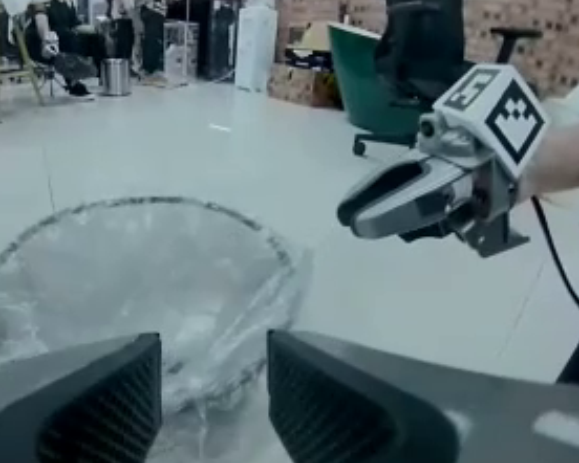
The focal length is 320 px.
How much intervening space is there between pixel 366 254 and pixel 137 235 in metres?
0.59

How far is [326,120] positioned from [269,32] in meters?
1.43

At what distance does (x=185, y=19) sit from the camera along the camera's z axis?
3.48 meters

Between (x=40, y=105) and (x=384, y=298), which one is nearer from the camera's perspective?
(x=384, y=298)

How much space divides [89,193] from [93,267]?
69.5cm

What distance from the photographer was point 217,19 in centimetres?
306.7

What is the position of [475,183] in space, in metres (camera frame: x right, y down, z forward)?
(0.165, -0.038, 0.268)

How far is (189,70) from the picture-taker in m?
3.64

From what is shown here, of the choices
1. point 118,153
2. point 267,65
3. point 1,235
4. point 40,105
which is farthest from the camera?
point 267,65

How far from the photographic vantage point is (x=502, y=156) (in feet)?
0.79

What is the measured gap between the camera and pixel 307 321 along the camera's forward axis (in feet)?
1.85

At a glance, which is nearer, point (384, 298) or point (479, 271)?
point (384, 298)

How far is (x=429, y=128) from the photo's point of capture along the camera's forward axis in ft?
0.98

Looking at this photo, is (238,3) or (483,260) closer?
(483,260)

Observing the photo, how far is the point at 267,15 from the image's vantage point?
2617 mm

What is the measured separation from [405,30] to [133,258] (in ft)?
3.67

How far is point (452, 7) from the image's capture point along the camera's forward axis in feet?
3.88

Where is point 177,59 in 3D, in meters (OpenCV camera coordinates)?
(-1.468, -2.338, 3.703)

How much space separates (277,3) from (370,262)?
10.484ft

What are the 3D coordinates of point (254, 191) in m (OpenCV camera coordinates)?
(-0.106, -0.123, 0.975)

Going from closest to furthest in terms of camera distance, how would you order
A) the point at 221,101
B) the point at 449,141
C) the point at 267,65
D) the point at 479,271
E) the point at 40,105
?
the point at 449,141, the point at 479,271, the point at 40,105, the point at 221,101, the point at 267,65

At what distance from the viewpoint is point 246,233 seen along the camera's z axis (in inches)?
11.20

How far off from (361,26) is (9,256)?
2.85 metres
